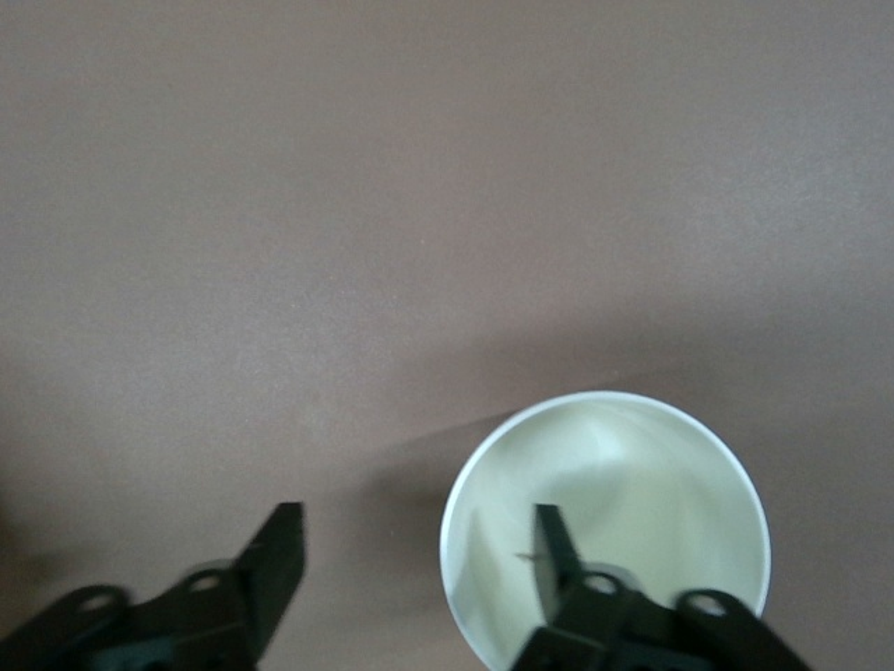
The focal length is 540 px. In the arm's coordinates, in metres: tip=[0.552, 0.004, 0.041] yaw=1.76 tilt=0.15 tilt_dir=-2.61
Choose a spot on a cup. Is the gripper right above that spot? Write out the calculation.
Cup: pixel (646, 459)
Going straight down, the gripper lands at: (431, 508)
Gap right in the picture ≈ 0.079 m
Gap up in the picture ≈ 0.019 m
Picture right, in the arm's axes = (cos(yaw), sin(yaw)) = (cos(1.76), sin(1.76)) = (-0.188, 0.982)
Picture up, in the arm's axes = (-sin(yaw), cos(yaw)) = (-0.982, -0.188)
Move = gap right * picture right + gap up * picture up = 0.079 * (-0.188, 0.982) + 0.019 * (-0.982, -0.188) = (-0.034, 0.074) m
Goal = tip + move = (0.552, 0.004) + (-0.034, 0.074) = (0.518, 0.078) m
Distance to move = sqrt((-0.034)^2 + 0.074^2) = 0.081 m
Lined up (within 0.02 m)? 0.081 >= 0.02, so no
